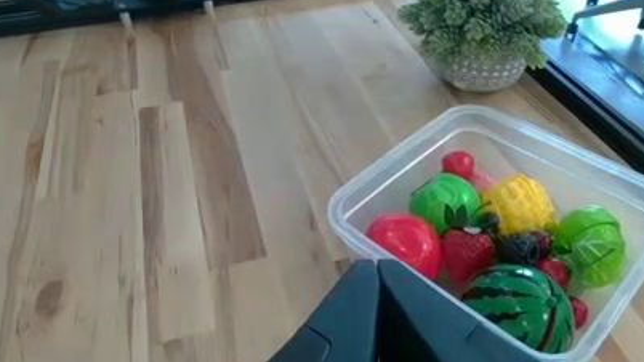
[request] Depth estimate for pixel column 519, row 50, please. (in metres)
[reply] The depth is 0.471 m.
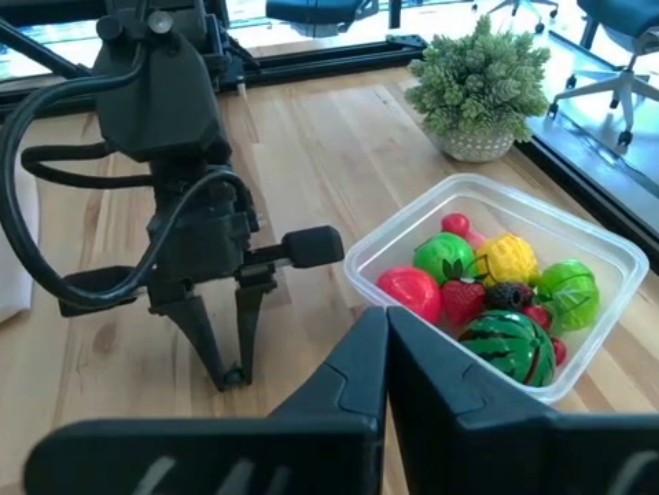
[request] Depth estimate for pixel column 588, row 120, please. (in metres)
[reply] The depth is 2.525 m.
